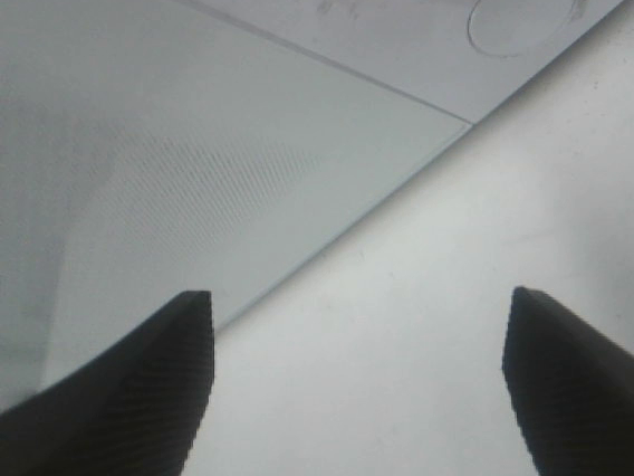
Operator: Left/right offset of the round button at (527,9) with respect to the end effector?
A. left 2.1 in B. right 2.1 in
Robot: B
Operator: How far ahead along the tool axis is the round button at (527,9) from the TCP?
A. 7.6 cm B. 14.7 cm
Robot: A
